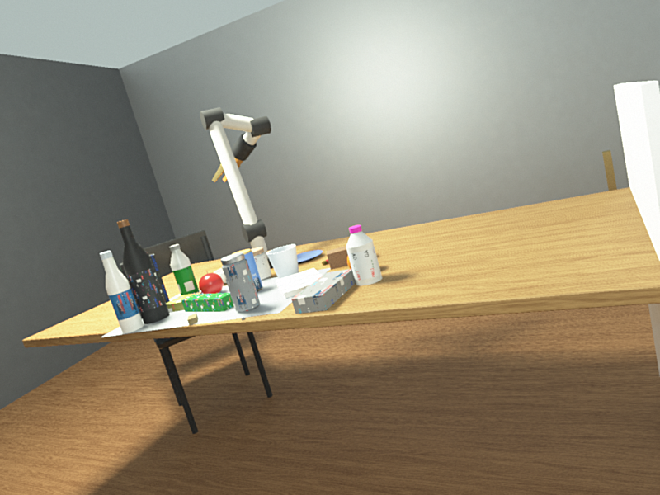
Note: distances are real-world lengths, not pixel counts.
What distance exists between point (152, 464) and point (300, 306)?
1430 millimetres

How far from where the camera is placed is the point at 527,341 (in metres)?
2.223

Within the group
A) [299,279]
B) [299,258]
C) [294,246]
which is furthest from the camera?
[299,258]

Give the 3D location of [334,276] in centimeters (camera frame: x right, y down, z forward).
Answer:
(1.1, 7.2, 118.5)

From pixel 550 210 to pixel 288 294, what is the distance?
0.805 m

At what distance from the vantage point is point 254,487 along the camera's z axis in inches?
67.37

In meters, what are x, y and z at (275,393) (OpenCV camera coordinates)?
(-0.272, 0.726, 2.395)

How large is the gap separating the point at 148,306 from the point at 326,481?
846 mm

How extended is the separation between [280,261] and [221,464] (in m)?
0.986

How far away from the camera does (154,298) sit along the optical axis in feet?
4.534

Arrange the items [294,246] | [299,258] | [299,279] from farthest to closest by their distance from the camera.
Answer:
[299,258], [294,246], [299,279]

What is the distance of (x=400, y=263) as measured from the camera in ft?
4.224

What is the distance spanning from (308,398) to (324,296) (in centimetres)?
133.8

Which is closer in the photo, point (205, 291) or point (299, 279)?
point (299, 279)

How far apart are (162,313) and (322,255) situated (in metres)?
0.566

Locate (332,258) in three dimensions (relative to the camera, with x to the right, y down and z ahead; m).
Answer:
(0.006, 0.033, 1.429)

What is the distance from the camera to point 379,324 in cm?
293.2

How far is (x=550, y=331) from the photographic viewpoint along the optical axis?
7.402 ft

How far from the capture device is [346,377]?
2.361 metres

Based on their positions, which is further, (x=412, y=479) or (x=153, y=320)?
(x=412, y=479)

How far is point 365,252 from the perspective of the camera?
3.800 feet

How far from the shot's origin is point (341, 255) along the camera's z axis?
1.428 metres

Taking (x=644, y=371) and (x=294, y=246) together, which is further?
(x=644, y=371)
